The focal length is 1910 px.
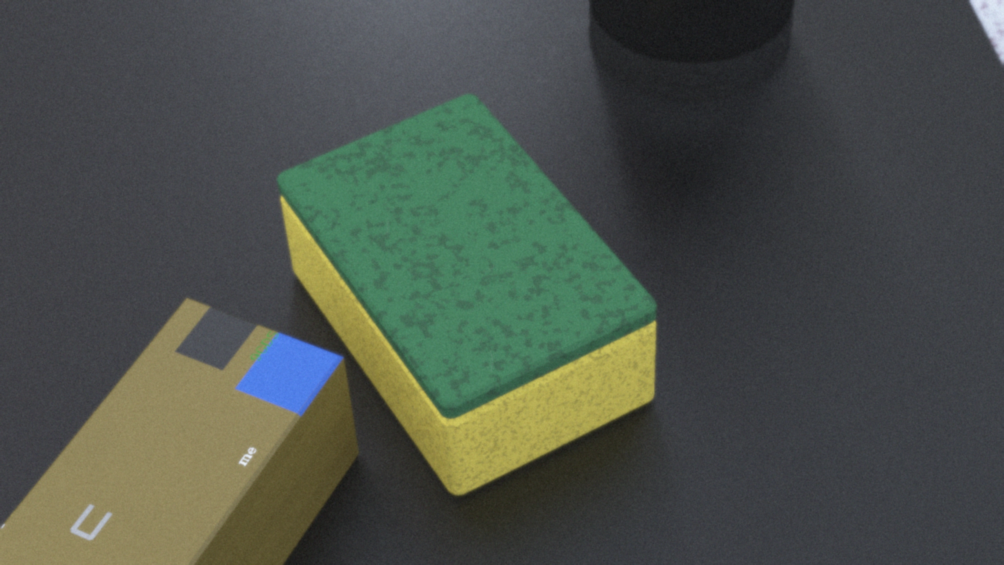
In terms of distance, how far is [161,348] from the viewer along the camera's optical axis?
44.6 cm

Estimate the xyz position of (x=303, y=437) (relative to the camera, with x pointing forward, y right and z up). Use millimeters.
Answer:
(436, -45, -35)

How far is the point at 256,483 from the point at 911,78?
0.791 ft

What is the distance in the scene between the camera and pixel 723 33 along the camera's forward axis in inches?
20.96

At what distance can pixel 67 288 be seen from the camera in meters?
0.512

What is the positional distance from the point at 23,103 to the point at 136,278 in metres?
0.083

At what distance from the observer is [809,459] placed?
0.464 m

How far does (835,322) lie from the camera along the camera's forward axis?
0.493 meters

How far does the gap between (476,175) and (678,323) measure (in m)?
0.066

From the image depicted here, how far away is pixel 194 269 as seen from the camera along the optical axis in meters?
0.515

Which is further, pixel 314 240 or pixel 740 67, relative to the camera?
pixel 740 67

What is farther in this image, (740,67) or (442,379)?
(740,67)

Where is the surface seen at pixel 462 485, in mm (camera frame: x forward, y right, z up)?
(457, -9, -48)

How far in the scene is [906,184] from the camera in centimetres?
52.5

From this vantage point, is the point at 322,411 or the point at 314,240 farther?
the point at 314,240

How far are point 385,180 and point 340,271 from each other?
3.0 cm

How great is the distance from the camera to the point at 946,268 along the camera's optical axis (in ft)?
1.654
